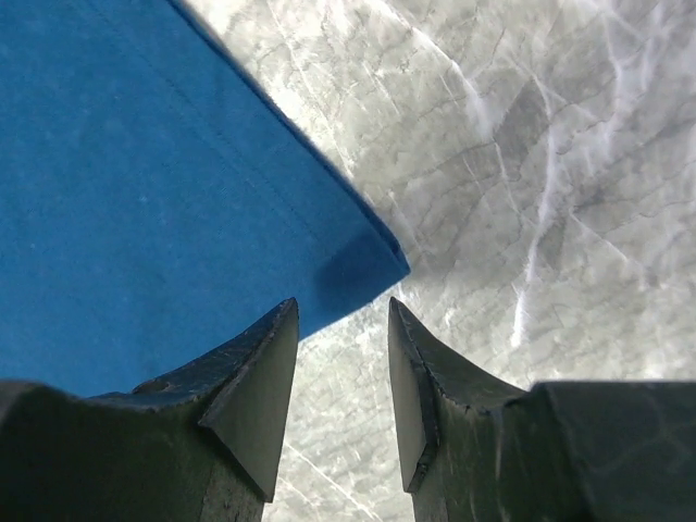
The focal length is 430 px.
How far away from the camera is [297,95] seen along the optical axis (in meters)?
0.14

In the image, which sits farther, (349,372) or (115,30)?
(349,372)

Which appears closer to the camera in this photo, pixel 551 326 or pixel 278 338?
pixel 278 338

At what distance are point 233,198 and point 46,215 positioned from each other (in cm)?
8.5

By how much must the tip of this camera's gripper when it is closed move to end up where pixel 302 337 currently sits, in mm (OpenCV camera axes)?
(-17, 15, 31)

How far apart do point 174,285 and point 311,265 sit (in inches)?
2.43

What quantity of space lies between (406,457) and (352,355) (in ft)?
0.28

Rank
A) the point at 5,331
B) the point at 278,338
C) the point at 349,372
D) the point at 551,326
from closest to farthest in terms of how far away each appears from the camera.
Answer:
the point at 278,338
the point at 551,326
the point at 349,372
the point at 5,331

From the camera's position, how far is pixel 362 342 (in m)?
0.18

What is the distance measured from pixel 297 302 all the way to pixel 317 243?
0.02 metres

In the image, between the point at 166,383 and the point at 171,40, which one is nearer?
the point at 166,383

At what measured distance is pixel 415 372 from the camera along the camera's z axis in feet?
0.28

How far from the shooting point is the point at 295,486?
0.23m

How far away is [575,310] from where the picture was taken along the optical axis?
157 millimetres

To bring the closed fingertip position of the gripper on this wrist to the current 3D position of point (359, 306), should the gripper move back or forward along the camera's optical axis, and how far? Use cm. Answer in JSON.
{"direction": "forward", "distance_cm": 2.1}

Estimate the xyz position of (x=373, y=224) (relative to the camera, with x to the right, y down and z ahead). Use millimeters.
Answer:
(6, -12, 155)

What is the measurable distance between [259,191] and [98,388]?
14.7cm

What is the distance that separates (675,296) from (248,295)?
159mm

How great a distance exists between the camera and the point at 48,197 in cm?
17.1

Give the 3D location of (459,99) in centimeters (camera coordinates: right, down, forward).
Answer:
(3.2, -5.0, 13.3)

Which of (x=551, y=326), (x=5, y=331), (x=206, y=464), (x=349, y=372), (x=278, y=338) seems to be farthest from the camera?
(x=5, y=331)

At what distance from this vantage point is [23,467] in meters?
0.03

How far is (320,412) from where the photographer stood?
0.656 ft

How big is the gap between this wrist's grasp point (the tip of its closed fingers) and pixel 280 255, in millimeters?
35

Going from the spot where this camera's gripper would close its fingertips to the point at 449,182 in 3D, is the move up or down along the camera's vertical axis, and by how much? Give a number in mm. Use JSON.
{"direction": "up", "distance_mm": 44}

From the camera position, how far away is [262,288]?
0.569 ft

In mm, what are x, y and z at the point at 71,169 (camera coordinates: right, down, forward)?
(-111, -35, 164)
